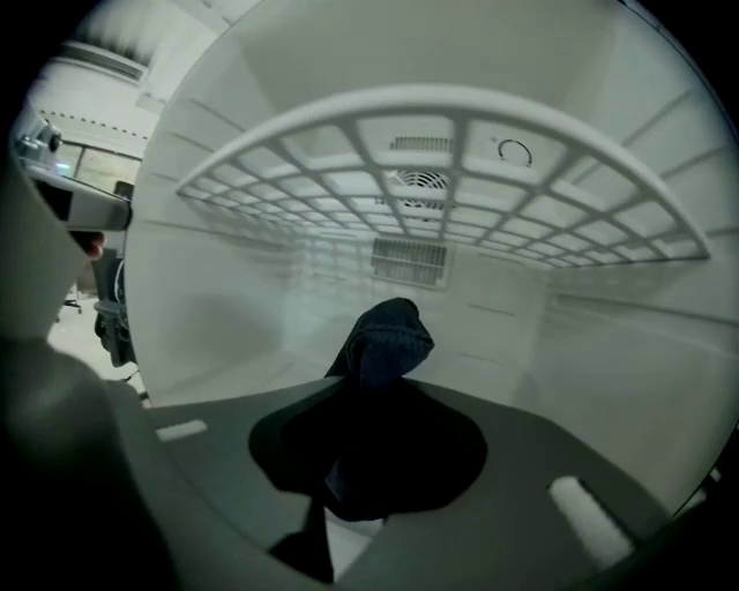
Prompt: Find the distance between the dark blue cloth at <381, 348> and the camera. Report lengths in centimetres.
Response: It's about 9.5 cm away.

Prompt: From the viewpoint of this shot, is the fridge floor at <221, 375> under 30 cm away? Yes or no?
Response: Yes.

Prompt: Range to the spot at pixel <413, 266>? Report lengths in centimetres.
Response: Estimated at 20.5 cm.

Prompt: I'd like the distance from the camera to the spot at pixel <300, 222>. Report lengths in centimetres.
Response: Close to 20.4 cm.

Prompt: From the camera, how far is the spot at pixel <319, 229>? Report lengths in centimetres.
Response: I'd estimate 24.0 cm.

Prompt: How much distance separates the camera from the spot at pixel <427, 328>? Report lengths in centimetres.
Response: About 20.3 cm from the camera.

